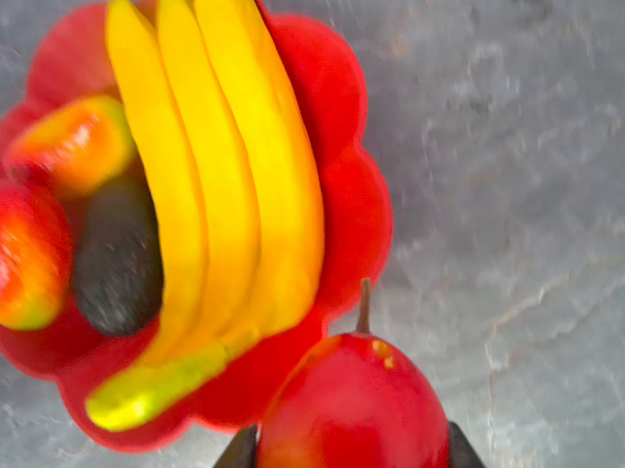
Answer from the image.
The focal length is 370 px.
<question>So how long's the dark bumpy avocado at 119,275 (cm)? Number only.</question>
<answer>8.9</answer>
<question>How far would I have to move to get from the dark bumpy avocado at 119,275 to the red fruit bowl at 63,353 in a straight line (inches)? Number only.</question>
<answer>2.4</answer>
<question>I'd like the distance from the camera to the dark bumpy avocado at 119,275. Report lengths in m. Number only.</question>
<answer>0.213</answer>
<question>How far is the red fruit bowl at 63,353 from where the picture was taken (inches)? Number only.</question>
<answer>8.8</answer>
